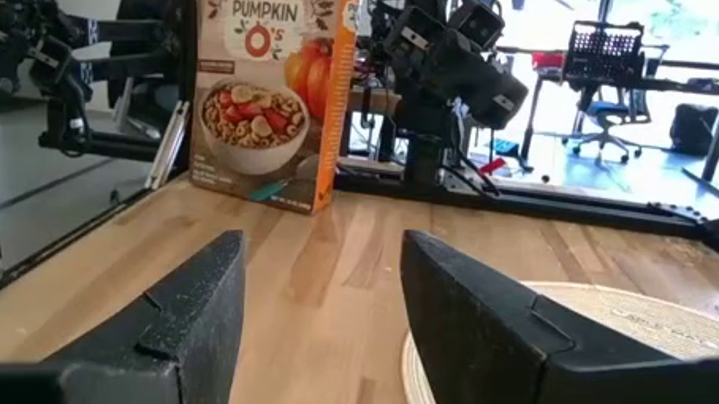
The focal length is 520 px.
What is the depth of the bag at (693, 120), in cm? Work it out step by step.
Physical span ≈ 33.2 cm
Opposite edges: (687, 152), (697, 104)
Apparent span = √((697 − 687)² + (152 − 104)²) = 49 px
Distance = focal length × physical span ÷ apparent span = 520 × 33.2 ÷ 49 = 352.3 cm
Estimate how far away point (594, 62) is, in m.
3.376
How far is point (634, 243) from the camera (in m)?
0.653
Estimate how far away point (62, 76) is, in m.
0.814
